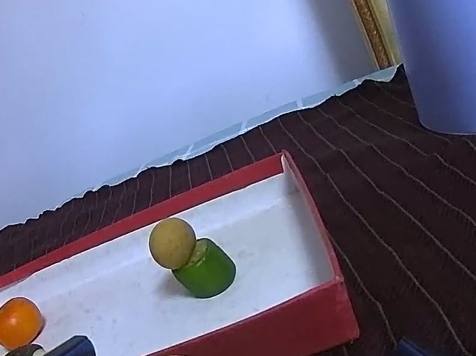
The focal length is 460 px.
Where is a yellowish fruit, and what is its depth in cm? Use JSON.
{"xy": [170, 240], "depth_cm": 25.5}
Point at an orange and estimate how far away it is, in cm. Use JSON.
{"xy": [18, 322], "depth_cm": 31.3}
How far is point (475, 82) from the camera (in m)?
0.299
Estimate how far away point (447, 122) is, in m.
0.338
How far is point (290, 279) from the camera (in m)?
0.256
